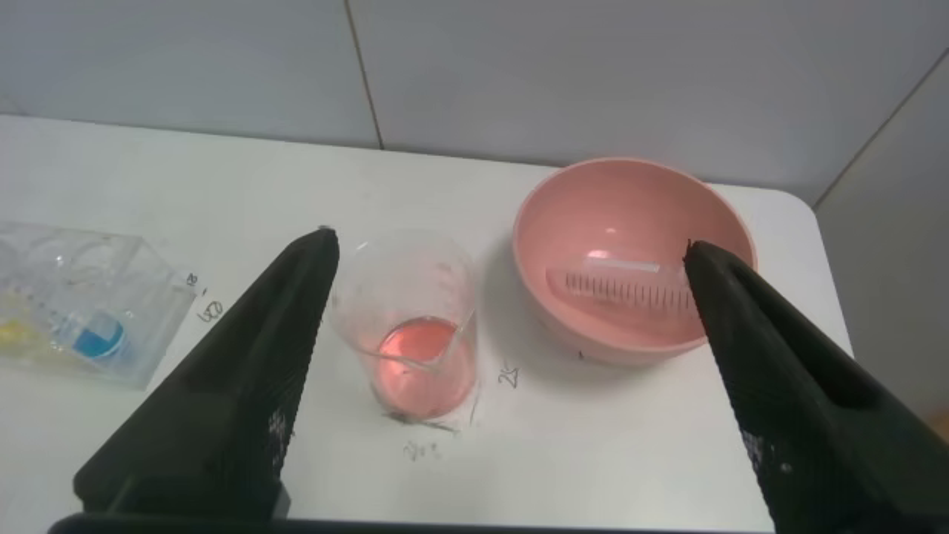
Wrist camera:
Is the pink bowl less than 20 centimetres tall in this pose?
Yep.

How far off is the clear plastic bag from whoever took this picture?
29.2 centimetres.

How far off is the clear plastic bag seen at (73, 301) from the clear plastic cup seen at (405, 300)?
20.4 centimetres.

